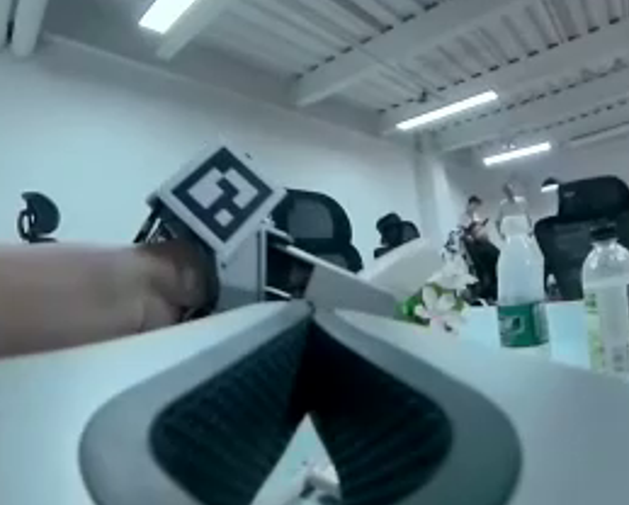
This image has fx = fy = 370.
<question>From the camera, how far is the spot at (173, 122) in m?</question>
<answer>Measured from the camera, the spot at (173, 122) is 2.88 metres away.</answer>
<question>How far would I have to move to get from the spot at (489, 326) to the spot at (173, 122) in a straight line in m?</question>
<answer>A straight line from the spot at (489, 326) to the spot at (173, 122) would be 2.92 metres long.</answer>
<question>What's the extra depth of the spot at (494, 178) beyond the spot at (455, 290) in m?</question>
<answer>The additional distance from the camera to the spot at (494, 178), beyond the spot at (455, 290), is 4.40 metres.</answer>
<question>Along the viewing direction, how far away is the spot at (603, 76) in m?</question>
<answer>Seen from the camera, the spot at (603, 76) lies at a depth of 3.72 metres.</answer>
<question>Can you tell me which is farther away, the spot at (336, 95) or the spot at (486, 173)?</question>
<answer>Out of the spot at (336, 95) and the spot at (486, 173), the one further from the camera is the spot at (486, 173).</answer>
<question>How far would I have to move to get from the spot at (336, 95) to the spot at (455, 290) in a straight line in m?</question>
<answer>The distance from the spot at (336, 95) to the spot at (455, 290) is 4.01 metres.</answer>
